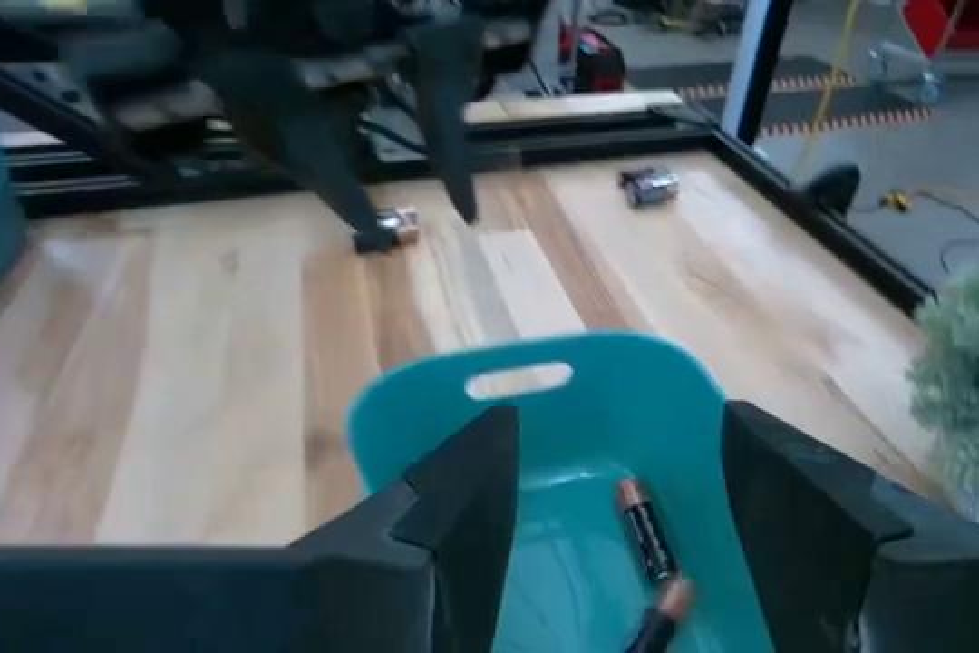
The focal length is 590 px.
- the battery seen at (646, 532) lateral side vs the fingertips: right
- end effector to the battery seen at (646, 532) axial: 12 centimeters
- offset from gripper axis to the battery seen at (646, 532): 3 centimeters to the right, 12 centimeters down
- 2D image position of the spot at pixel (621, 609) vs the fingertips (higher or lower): lower
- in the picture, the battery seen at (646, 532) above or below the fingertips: below
